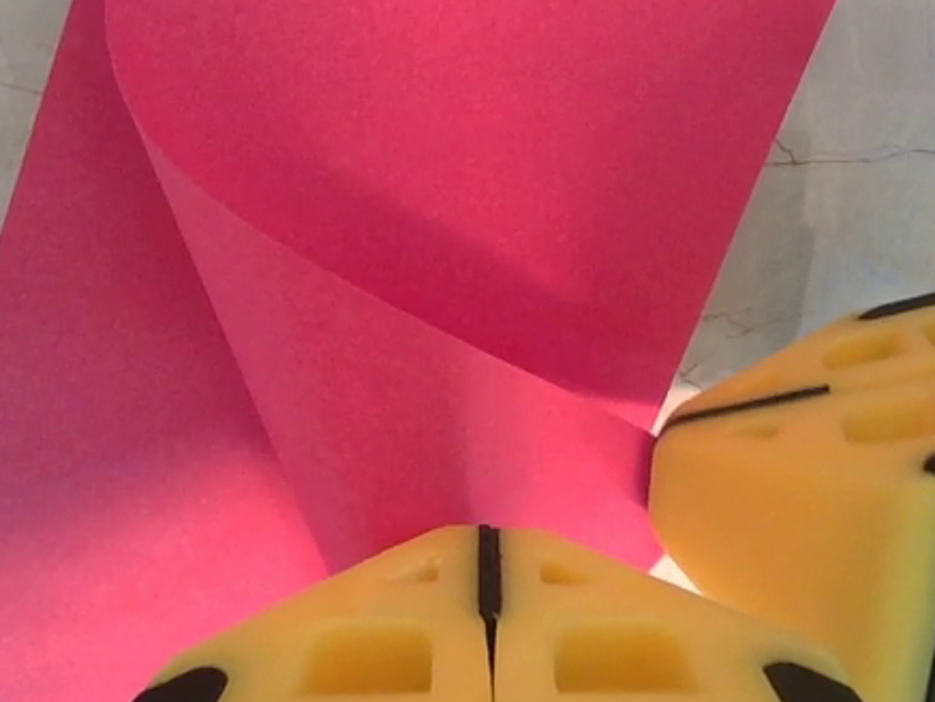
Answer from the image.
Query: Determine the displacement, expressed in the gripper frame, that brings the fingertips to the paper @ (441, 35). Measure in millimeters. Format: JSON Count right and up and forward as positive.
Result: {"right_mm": -6, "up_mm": 51, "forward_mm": 38}
